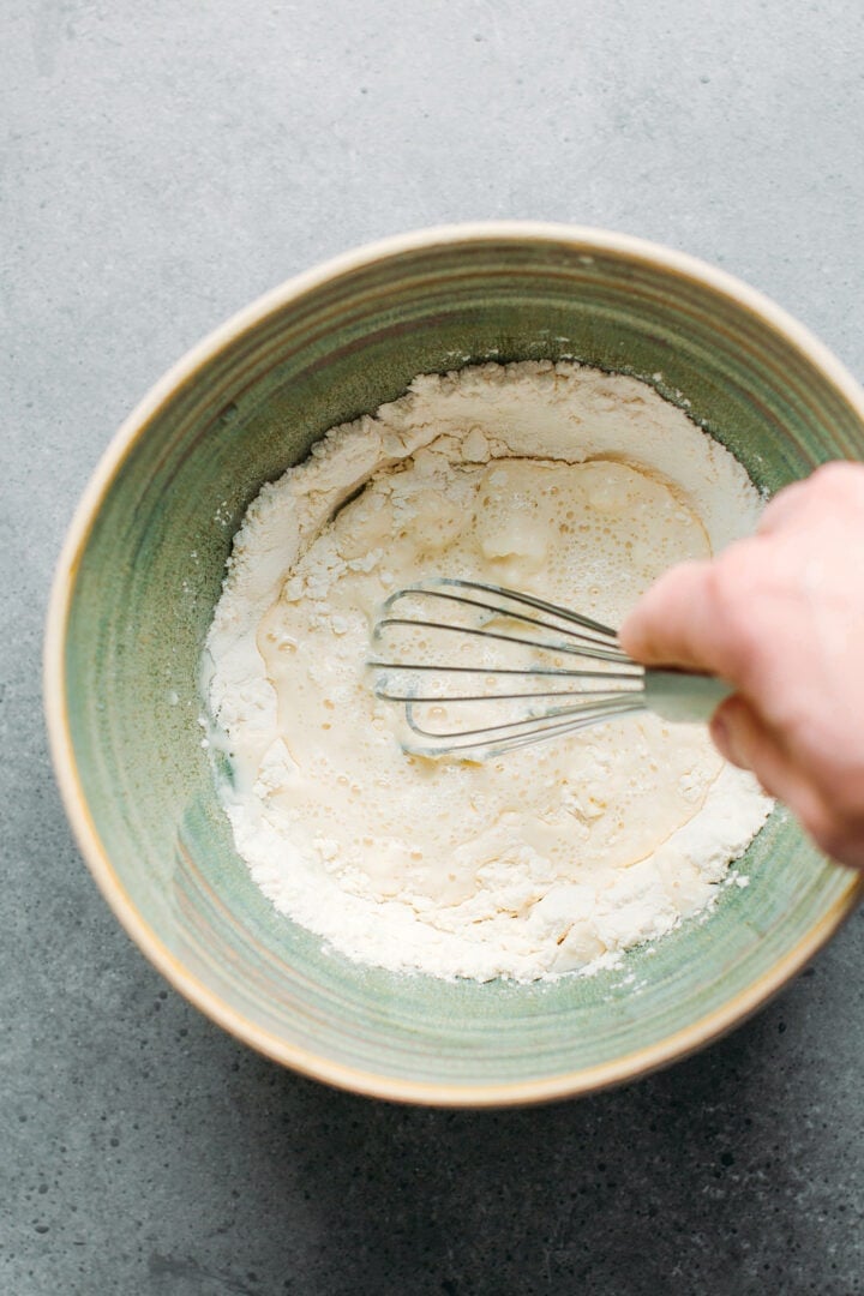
<question>Please determine whether the surface at (723, 451) is closer to the camera than the whisk handle at (684, 695).</question>
<answer>no</answer>
<question>If I'm looking through this camera, how far away is the metal whisk at (514, 670)? Write numbers in words.</question>
<answer>twenty inches</answer>
<question>Where along the depth axis is the surface at (190, 232), counting from the camera? Write numbers in words.</question>
<answer>twenty-one inches</answer>
<question>depth from camera for the surface at (192, 733)
Write numbers in words.</question>
<answer>nineteen inches</answer>
<question>Depth reading at the surface at (633, 828)? Write numbers in words.</question>
<answer>nineteen inches</answer>
<question>What's the spatial distance between the whisk handle at (684, 695) and the surface at (633, 828)? Write numbers in words.</question>
<answer>four inches</answer>
